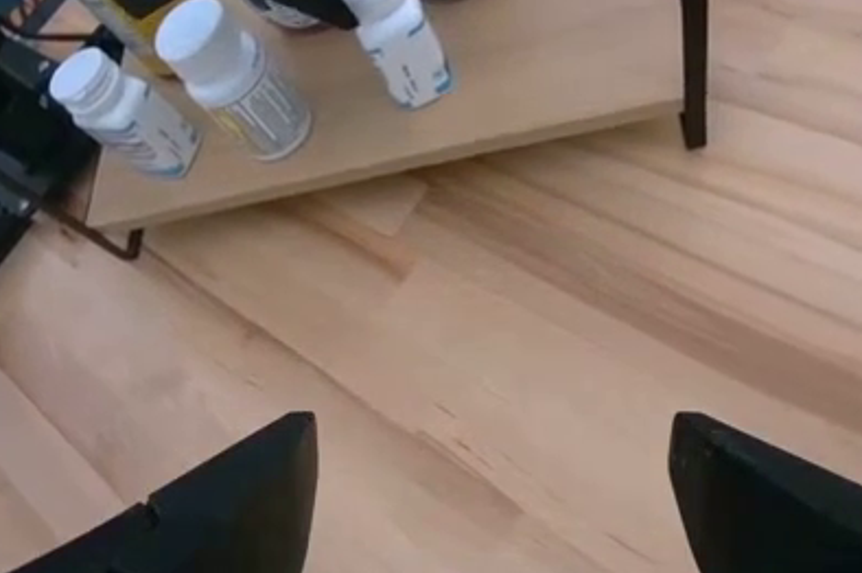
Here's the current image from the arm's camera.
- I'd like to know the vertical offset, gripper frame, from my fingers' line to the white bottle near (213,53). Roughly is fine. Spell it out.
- up by fifty-four millimetres
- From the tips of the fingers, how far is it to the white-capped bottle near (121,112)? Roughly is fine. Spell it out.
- four hundred one millimetres
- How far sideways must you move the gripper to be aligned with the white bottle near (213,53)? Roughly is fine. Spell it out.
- left by one hundred twenty-nine millimetres
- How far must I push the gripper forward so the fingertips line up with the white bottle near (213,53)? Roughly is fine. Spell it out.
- three hundred six millimetres
